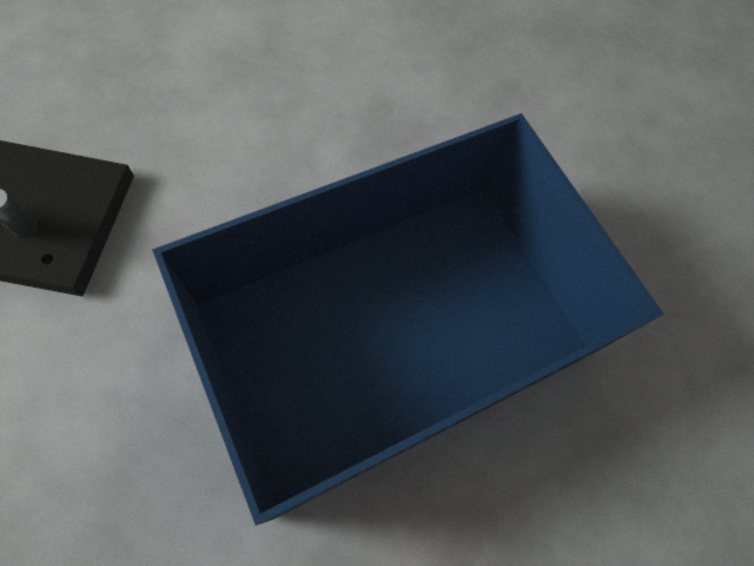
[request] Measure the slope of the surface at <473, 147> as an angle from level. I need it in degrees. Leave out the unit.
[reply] 90
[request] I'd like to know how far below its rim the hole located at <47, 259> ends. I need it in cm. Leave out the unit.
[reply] 0.4
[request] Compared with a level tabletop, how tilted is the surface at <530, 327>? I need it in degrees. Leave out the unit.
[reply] 0
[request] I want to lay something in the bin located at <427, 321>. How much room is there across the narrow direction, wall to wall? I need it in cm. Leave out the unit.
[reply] 11.9
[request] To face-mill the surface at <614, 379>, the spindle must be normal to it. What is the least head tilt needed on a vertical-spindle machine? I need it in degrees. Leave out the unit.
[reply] 0
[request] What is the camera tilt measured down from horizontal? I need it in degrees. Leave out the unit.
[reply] 67
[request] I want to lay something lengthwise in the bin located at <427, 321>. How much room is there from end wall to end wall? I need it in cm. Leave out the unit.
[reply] 19.3
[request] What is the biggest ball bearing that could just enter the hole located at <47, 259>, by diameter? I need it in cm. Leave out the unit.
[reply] 0.6
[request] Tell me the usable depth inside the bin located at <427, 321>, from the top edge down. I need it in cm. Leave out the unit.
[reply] 6.9
